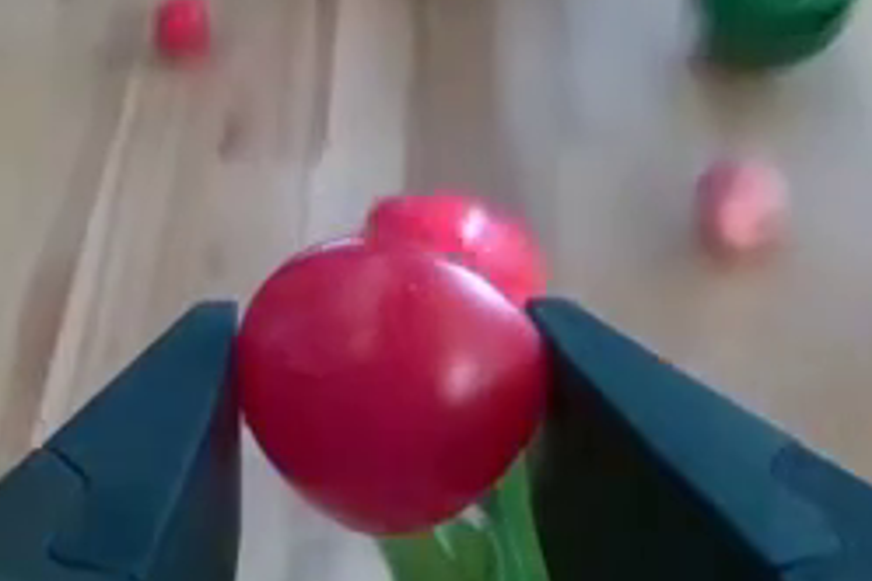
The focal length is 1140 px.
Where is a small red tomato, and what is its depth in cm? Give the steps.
Position in the image: (386, 348)
Edges: (279, 270), (492, 483)
Span in pixels = sqrt((492 - 279)^2 + (483 - 270)^2) = 301 px
True span ≈ 2.5 cm
Depth = focal length * true span / span in pixels = 1140 * 2.5 / 301 = 9.5 cm
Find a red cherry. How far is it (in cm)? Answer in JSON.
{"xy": [183, 12], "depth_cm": 49.2}
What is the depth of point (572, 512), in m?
0.089
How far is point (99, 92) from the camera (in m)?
0.486
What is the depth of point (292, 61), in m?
0.492
